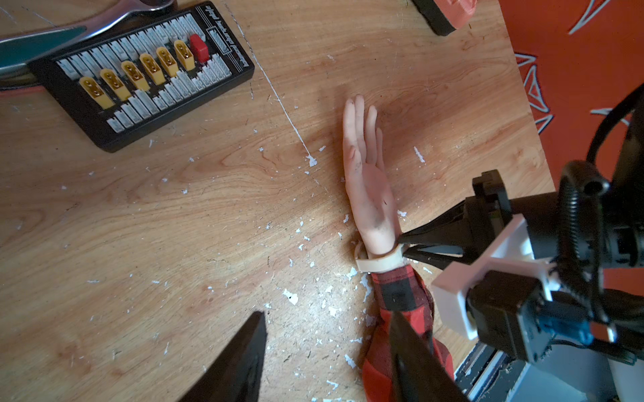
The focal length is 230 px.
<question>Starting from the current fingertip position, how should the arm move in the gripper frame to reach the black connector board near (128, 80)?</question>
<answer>Left 15.6 cm; up 8.3 cm; forward 13.5 cm.</answer>
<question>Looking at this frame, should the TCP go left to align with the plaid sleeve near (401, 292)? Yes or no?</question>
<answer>No.</answer>
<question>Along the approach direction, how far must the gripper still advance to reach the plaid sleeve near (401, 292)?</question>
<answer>11.5 cm.</answer>
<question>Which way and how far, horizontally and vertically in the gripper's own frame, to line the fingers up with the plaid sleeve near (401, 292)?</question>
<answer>Right 8.4 cm; down 11.6 cm.</answer>
